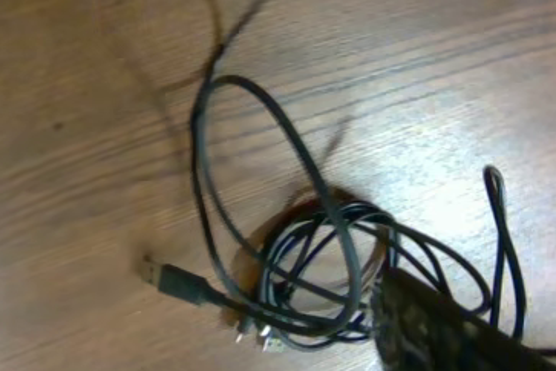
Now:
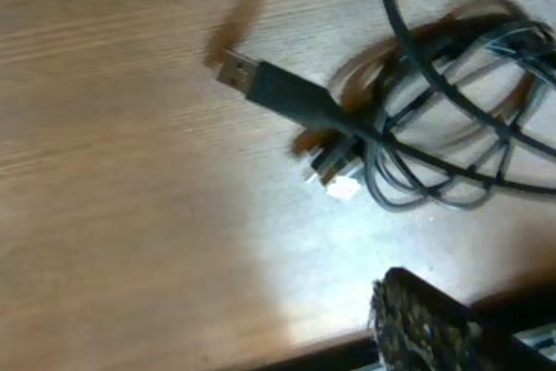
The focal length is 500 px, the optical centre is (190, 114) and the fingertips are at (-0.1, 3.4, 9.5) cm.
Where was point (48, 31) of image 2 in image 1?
[33, 260]
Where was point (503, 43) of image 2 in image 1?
[336, 215]
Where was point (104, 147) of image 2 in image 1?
[83, 335]
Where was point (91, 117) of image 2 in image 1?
[67, 313]
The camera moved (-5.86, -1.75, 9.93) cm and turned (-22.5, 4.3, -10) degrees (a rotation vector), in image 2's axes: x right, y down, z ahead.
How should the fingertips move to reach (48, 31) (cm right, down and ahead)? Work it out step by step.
Same point in image 1: (33, 260)
Lens distortion: small
Corrected for the turn = (33, 260) rotated by (22.5, -4.3, 10) degrees = (-11, 29)
Shift in x = -11 - 48 = -59 px
Pixels from centre = -11 - 190 = -201 px
Depth = (focal length * move right - pixels from centre * move ahead) / shift = (500 * (-5.86) - (-201) * 9.93) / (-59) = (-2930 - (-1995.93)) / (-59) = -934.07 / (-59) = 15.8 cm
Right of the camera = (x - centre x) * depth / focal length = (48 - 190) * 15.8 / 500 = -4.5 cm
Down from the camera = (y - centre y) * depth / focal length = (31 - 114) * 15.8 / 500 = -2.6 cm
From the fingertips = (right, down, depth) - fingertips = (-4.5, -2.6, 15.8) - (-0.1, 3.4, 9.5) = (-4.4, -6.0, 6.3) cm
Between the fingers? no
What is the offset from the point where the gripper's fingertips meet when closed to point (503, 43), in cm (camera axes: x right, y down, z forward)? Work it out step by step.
Same point in image 1: (336, 215)
Lens distortion: small
Corrected for the turn = (336, 215) rotated by (22.5, -4.3, 10) degrees = (293, 37)
Shift in x = 293 - 503 = -210 px
Pixels from centre = 293 - 190 = 103 px
Depth = (focal length * move right - pixels from centre * move ahead) / shift = (500 * (-5.86) - 103 * 9.93) / (-210) = (-2930 - 1022.79) / (-210) = -3952.79 / (-210) = 18.8 cm
Right of the camera = (x - centre x) * depth / focal length = (503 - 190) * 18.8 / 500 = 11.8 cm
Down from the camera = (y - centre y) * depth / focal length = (43 - 114) * 18.8 / 500 = -2.7 cm
From the fingertips = (right, down, depth) - fingertips = (11.8, -2.7, 18.8) - (-0.1, 3.4, 9.5) = (11.9, -6.1, 9.3) cm
Between the fingers? no
